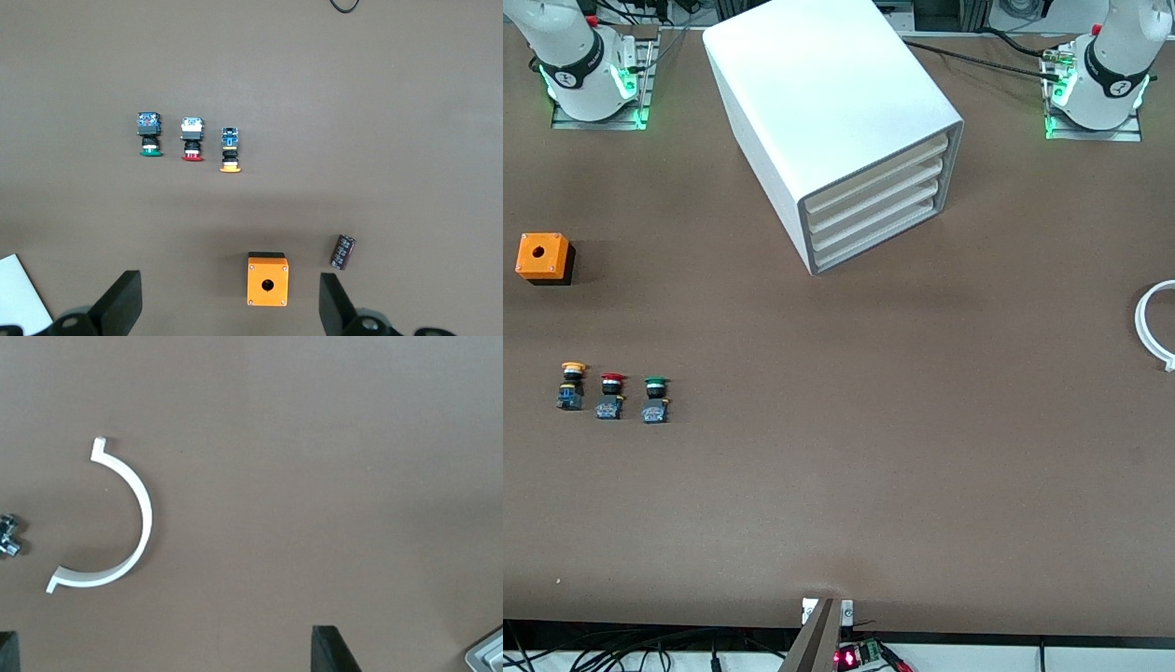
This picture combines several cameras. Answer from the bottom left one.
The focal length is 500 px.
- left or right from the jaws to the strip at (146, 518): Left.
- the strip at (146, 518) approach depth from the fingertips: 40.5 cm.
